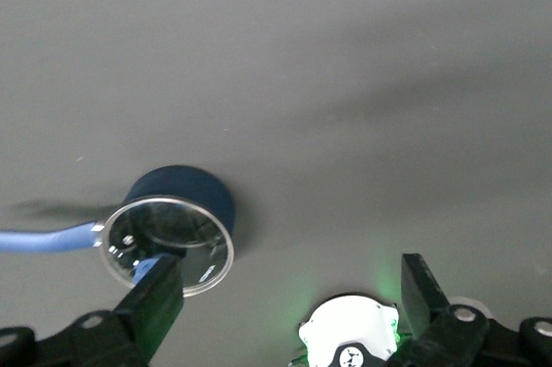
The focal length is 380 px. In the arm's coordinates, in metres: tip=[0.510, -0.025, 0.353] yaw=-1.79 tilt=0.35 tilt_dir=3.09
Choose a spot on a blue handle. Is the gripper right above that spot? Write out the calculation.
Blue handle: at (79, 237)
Where the gripper would land: (291, 69)
Gap right in the image ≈ -0.283 m
Gap up in the image ≈ -0.194 m
Image right, in the arm's axes = (cos(yaw), sin(yaw)) = (cos(-1.79), sin(-1.79)) = (-0.217, -0.976)
Image up, in the arm's axes = (-sin(yaw), cos(yaw)) = (0.976, -0.217)
Move = gap right × image right + gap up × image up = -0.283 × (-0.217, -0.976) + (-0.194) × (0.976, -0.217) = (-0.128, 0.318) m
New position = tip + move = (0.510, -0.025) + (-0.128, 0.318) = (0.382, 0.293) m
Length of the move = √((-0.128)² + 0.318²) = 0.343 m
Lined up (within 0.02 m)? 0.343 ≥ 0.02, so no
